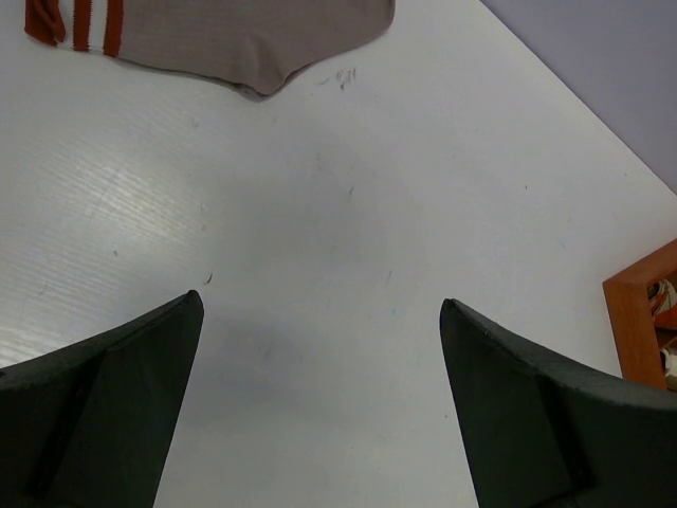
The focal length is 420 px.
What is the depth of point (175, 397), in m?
0.126
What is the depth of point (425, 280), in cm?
41.5
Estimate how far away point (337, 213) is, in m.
0.374
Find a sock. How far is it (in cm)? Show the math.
Position in the image: (250, 42)
Edge pixels: (59, 47), (357, 47)
Span in pixels = 357 - 59 = 298 px
True span ≈ 23.4 cm
Distance = focal length * true span / span in pixels = 420 * 23.4 / 298 = 33.0 cm
